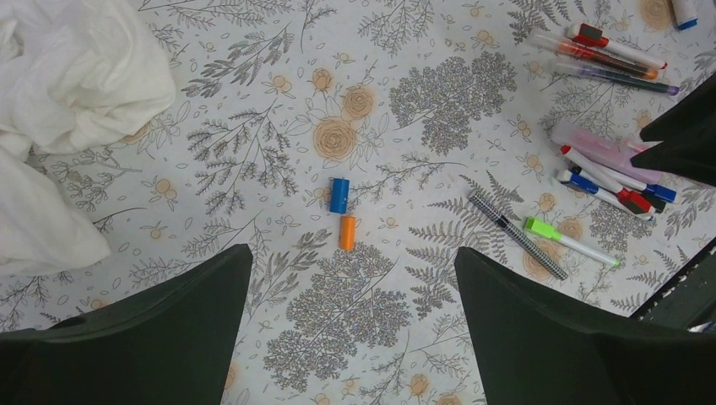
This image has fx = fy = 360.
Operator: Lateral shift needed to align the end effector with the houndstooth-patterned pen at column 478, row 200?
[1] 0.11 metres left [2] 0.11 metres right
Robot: 2
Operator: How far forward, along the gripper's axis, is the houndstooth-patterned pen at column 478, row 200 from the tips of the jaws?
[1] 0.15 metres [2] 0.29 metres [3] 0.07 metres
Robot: 1
